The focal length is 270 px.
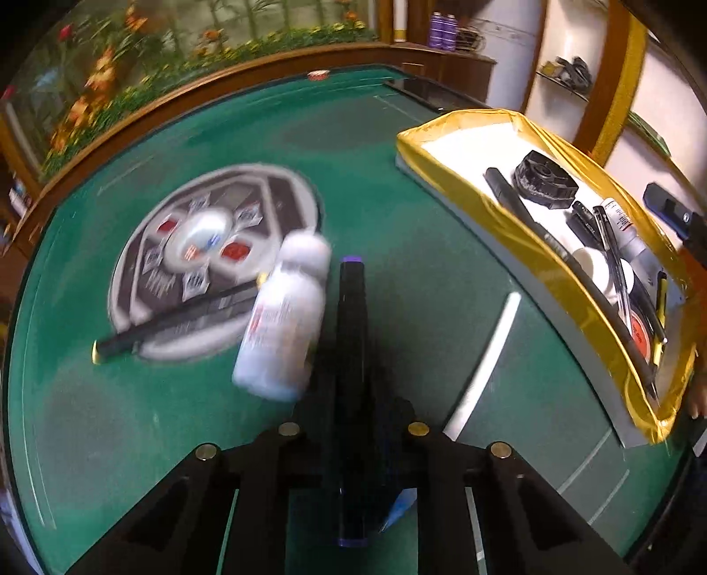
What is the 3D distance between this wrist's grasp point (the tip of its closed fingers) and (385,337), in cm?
2.8

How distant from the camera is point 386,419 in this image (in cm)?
8.4

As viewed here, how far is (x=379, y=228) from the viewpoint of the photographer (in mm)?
179

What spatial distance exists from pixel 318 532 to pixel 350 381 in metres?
0.077

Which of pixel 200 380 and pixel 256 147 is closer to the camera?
pixel 200 380

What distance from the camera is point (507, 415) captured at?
11.6 centimetres

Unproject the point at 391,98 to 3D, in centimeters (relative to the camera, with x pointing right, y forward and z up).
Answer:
(6.2, 31.1, 30.5)

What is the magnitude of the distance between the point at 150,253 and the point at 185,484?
8.00 inches

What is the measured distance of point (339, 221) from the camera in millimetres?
183

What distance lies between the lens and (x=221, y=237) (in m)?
0.181

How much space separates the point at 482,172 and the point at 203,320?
0.794 feet

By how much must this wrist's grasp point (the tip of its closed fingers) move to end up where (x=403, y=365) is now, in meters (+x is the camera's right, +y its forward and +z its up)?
(0.027, 0.003, 0.004)

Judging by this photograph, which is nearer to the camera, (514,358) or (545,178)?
(514,358)

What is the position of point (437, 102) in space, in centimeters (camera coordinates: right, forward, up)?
(12.5, 29.2, 28.7)

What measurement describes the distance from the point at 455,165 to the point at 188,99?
1113 mm

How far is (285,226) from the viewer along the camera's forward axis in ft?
0.595

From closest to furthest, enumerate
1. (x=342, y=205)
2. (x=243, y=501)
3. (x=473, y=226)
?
(x=243, y=501) → (x=473, y=226) → (x=342, y=205)

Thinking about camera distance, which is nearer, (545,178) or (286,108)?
(545,178)

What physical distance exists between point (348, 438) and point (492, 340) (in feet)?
0.308

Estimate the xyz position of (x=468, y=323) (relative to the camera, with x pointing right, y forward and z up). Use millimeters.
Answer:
(67, 143, -10)

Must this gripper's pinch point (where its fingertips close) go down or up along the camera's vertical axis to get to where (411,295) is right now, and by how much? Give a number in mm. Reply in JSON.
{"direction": "up", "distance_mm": 41}

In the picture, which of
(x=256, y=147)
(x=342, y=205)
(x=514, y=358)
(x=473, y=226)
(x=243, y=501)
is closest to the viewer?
(x=243, y=501)

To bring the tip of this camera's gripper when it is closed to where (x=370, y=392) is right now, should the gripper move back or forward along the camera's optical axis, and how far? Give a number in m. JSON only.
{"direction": "back", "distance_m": 0.023}

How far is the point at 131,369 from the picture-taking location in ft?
0.442

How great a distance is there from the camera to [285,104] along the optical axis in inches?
12.49

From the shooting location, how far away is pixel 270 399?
12.7cm

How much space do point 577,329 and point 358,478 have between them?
5.54 inches
